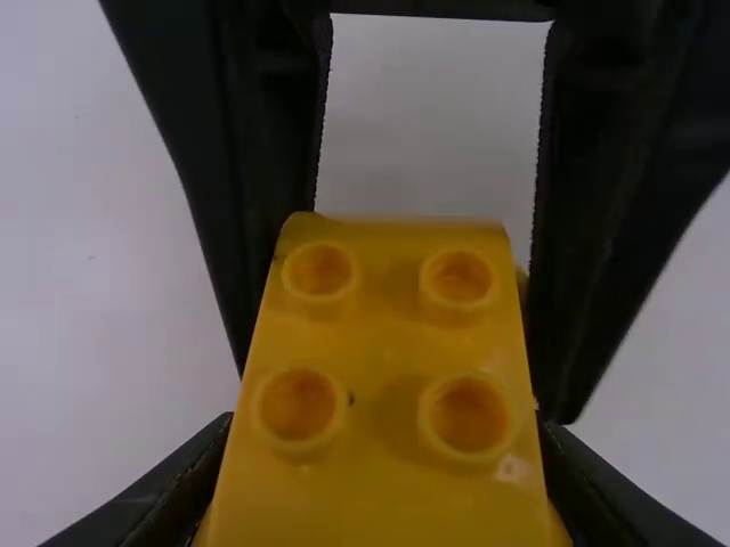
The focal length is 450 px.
measured fingertip distance to the yellow studded block at (383, 432): 48 millimetres.
